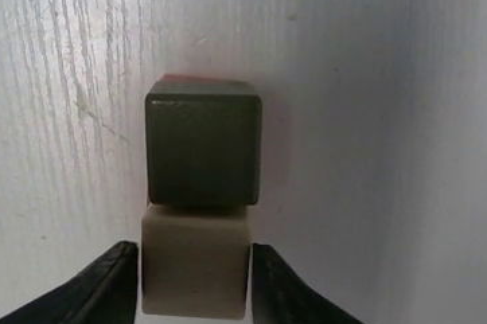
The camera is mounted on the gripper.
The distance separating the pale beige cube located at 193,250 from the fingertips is 0.9 cm.
